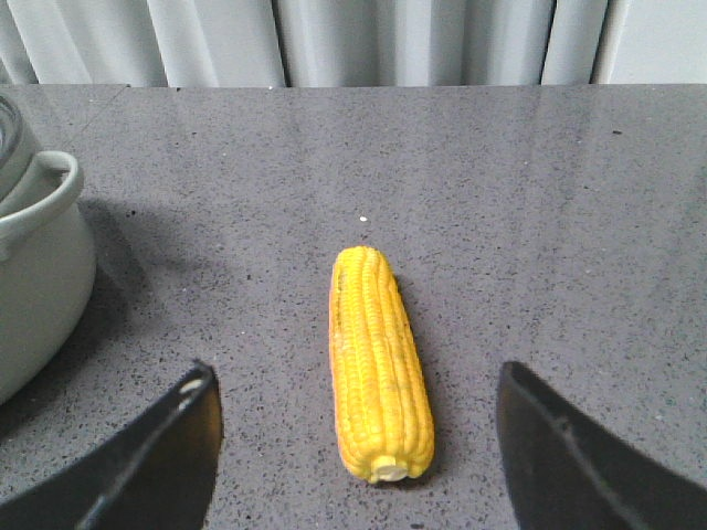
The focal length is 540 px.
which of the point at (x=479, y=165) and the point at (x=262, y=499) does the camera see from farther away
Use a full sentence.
Of the point at (x=479, y=165) and the point at (x=262, y=499), the one with the larger depth is the point at (x=479, y=165).
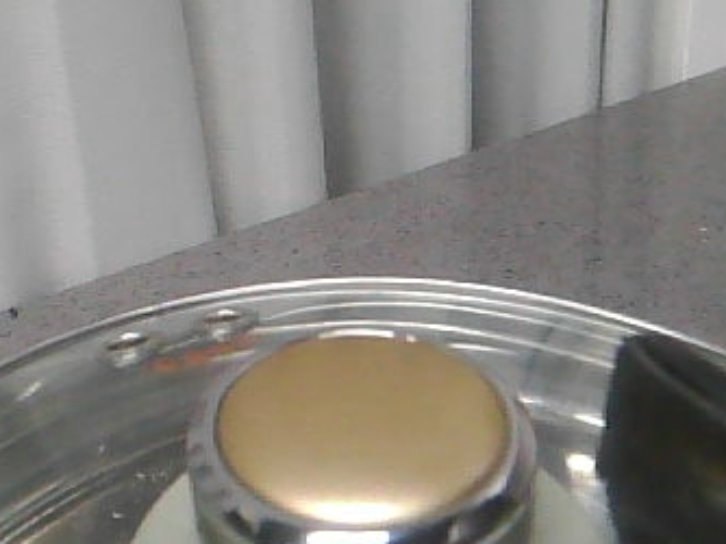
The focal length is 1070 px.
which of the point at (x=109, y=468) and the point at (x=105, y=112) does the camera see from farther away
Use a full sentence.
Of the point at (x=109, y=468) and the point at (x=105, y=112), the one with the larger depth is the point at (x=105, y=112).
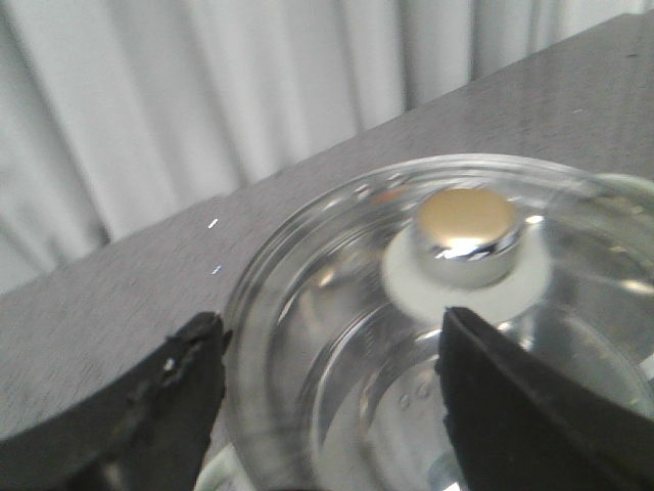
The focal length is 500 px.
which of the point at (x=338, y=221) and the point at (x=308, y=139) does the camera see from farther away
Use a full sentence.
Of the point at (x=338, y=221) and the point at (x=308, y=139), the one with the larger depth is the point at (x=308, y=139).
